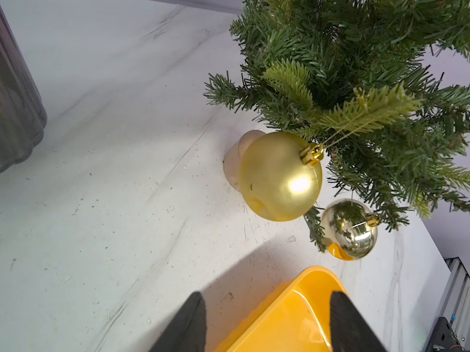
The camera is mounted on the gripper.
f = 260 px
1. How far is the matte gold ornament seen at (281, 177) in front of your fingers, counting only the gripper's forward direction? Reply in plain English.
That'd be 7.4 centimeters.
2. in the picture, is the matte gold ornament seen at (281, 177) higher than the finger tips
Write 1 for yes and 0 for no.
1.
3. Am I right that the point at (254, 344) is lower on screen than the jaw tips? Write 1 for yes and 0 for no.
1.
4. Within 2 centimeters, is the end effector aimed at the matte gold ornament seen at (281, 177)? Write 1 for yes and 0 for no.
1
